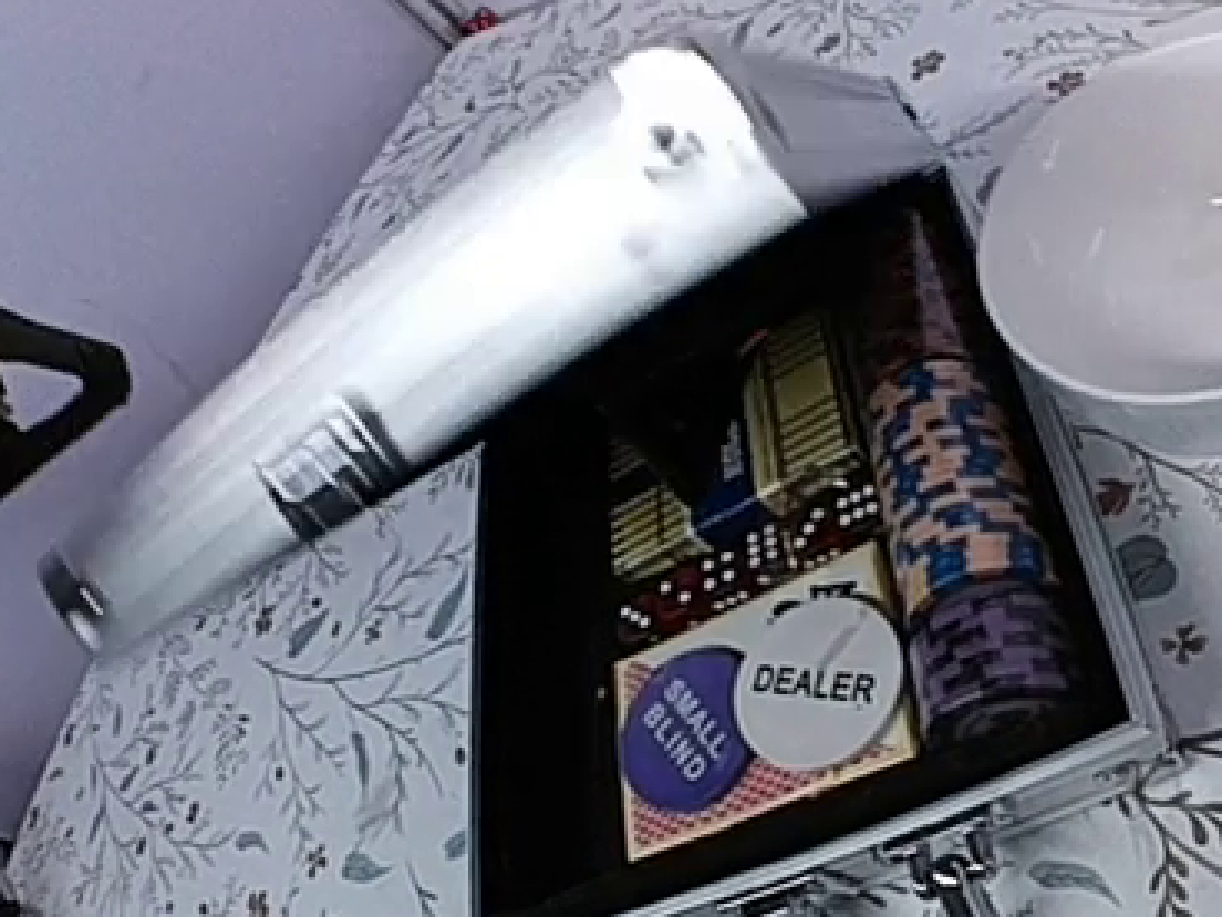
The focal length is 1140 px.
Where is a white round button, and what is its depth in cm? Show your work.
Location: (821, 672)
Edge pixels: (820, 599), (820, 769)
Size in pixels = 769 - 599 = 170 px
Physical size: about 4.5 cm
Distance = focal length * physical size / size in pixels = 1140 * 4.5 / 170 = 30.2 cm
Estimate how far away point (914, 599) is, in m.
0.267
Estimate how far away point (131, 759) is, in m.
0.577
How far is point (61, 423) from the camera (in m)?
0.273
